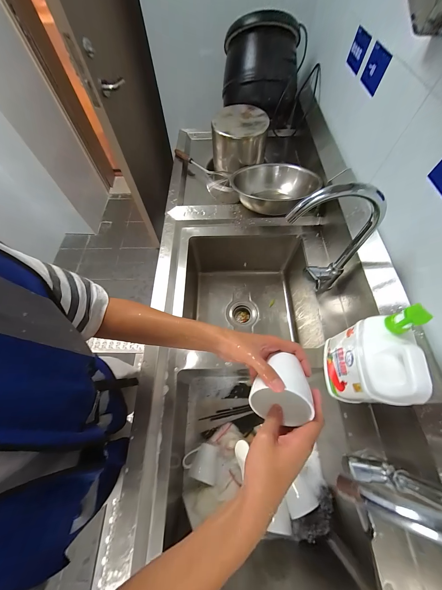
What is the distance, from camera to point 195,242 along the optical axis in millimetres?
767

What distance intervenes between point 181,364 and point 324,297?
0.519m

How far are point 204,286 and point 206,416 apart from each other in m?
0.491

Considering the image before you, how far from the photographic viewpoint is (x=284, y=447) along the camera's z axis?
0.821 ft

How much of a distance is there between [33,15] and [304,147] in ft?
6.088

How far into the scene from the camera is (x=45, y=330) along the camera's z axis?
0.781 ft

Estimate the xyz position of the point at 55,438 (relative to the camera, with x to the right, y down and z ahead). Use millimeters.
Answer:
(-184, 159, 231)

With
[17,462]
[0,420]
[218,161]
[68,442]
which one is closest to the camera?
[0,420]

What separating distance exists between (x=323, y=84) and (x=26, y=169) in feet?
5.512

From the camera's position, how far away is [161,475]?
1.458ft

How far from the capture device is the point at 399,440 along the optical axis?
0.570 m

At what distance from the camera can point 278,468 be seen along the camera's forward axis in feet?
0.775

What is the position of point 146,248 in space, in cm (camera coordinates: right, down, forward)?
(-59.9, -37.9, 168.4)

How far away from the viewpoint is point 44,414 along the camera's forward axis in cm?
22.7

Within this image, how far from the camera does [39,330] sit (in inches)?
9.16

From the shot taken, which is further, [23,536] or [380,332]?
[380,332]

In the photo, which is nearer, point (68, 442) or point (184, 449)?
point (68, 442)

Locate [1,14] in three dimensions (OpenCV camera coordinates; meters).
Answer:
(-1.221, -1.555, 1.156)

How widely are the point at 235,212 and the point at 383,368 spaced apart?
2.042 feet

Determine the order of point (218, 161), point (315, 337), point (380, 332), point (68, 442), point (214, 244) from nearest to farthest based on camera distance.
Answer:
point (68, 442) → point (380, 332) → point (315, 337) → point (214, 244) → point (218, 161)

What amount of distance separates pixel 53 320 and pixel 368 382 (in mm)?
471

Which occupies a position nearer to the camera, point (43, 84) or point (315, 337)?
point (315, 337)

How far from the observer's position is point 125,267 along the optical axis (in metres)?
1.566
